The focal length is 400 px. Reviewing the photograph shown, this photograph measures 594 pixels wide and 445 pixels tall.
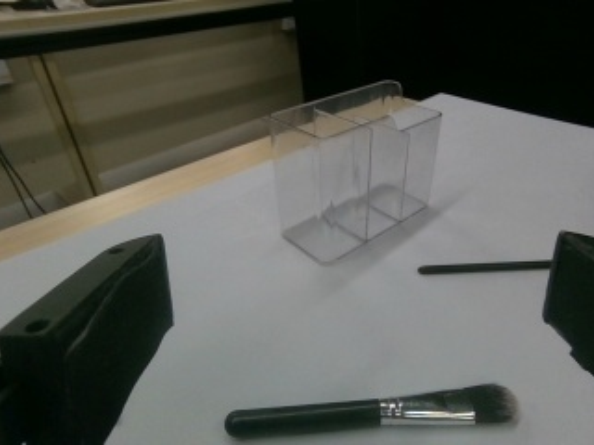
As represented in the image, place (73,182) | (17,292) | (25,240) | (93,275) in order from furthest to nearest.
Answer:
(73,182) → (25,240) → (17,292) → (93,275)

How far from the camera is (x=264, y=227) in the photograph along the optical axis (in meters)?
0.343

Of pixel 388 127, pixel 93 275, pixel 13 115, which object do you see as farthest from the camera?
pixel 13 115

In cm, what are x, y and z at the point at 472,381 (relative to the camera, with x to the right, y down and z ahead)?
(9.4, 8.5, 21.0)

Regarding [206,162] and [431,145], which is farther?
[206,162]

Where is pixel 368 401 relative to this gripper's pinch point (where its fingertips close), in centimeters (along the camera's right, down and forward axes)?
(2.0, 8.1, 8.4)

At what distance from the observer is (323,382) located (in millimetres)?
216

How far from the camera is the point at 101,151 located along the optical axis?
4.570ft

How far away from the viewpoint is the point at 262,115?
176.7cm

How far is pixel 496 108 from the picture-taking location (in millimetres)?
552

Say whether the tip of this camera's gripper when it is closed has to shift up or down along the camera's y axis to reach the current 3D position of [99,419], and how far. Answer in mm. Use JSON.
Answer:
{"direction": "down", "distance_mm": 25}

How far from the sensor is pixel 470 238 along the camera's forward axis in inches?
12.34

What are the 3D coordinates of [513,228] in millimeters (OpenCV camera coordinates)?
(177, 5, 319)

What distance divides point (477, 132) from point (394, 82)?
0.208 m

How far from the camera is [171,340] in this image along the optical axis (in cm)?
24.8

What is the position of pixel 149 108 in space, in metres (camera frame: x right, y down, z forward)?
(-0.515, -0.400, 1.437)

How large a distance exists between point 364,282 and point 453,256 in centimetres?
7.5

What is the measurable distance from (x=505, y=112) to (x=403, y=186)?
0.330 m

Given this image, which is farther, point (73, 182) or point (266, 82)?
point (266, 82)

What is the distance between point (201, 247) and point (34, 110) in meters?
1.189

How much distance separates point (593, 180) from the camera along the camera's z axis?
0.376 m

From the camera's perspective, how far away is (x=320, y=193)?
26.5cm

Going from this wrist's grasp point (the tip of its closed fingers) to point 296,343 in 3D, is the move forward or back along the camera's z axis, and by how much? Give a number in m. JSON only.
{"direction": "forward", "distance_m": 0.127}

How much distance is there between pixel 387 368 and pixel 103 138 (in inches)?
55.11

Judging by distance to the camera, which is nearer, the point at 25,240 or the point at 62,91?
the point at 25,240

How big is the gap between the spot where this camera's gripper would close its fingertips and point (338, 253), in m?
0.187

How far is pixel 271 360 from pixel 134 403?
7.4cm
